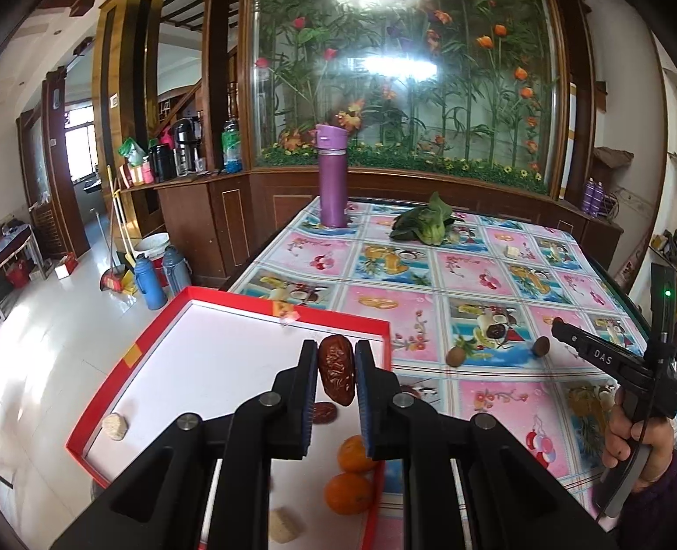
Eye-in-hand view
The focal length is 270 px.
* **pixel column 340, row 186 observed depth:** 1.8 feet
* **pixel column 334, row 460 depth estimate:** 0.6 feet
* **spatial distance pixel column 334, row 460 to pixel column 119, row 301:** 6.9 feet
